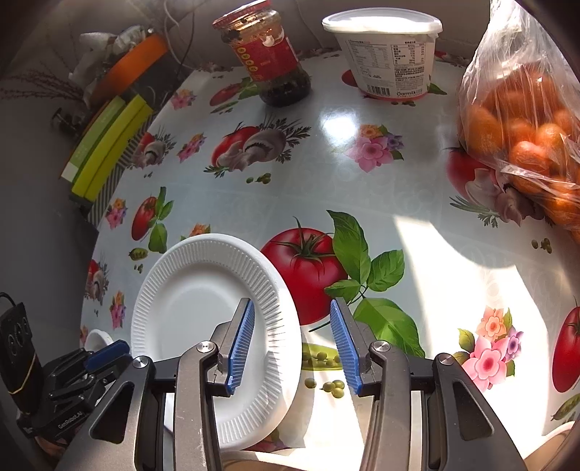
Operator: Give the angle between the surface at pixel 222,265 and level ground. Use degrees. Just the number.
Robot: 24
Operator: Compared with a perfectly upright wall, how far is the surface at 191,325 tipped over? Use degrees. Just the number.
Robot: 89
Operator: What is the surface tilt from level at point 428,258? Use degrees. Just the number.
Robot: 0
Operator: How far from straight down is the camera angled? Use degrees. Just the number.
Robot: 32
